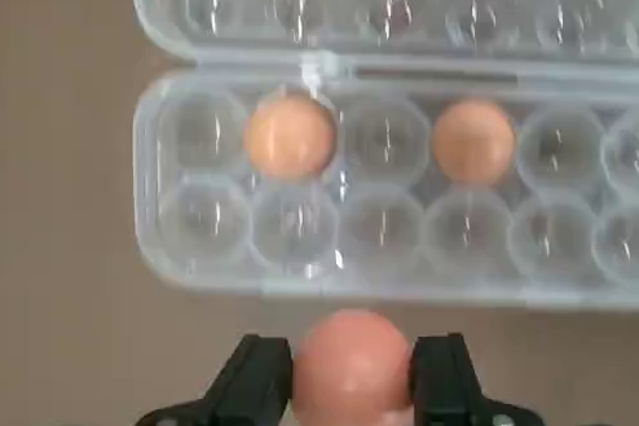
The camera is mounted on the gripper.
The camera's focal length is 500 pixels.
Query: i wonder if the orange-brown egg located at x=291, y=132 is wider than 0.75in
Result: yep
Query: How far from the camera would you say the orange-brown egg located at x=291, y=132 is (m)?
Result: Approximately 0.244m.
